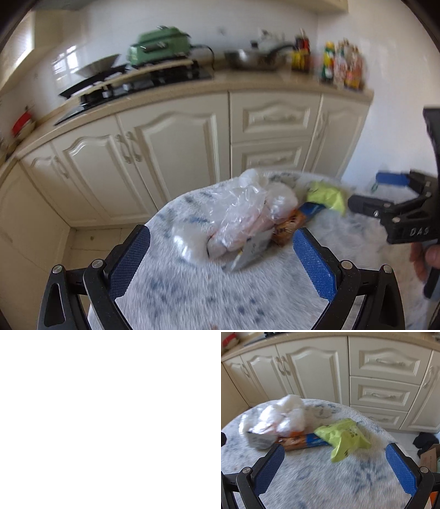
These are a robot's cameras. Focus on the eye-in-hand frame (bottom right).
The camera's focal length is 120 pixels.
the yellow-green bag near (x=344, y=436) to the blue-patterned cloth near (x=329, y=492) straight line (millimeters) ... 89
sensor-to-blue-patterned cloth near (x=329, y=492) distance (millimeters) ... 159
the surface at (x=296, y=332) to the cardboard box near (x=434, y=456) dist (millimeters) ... 1108
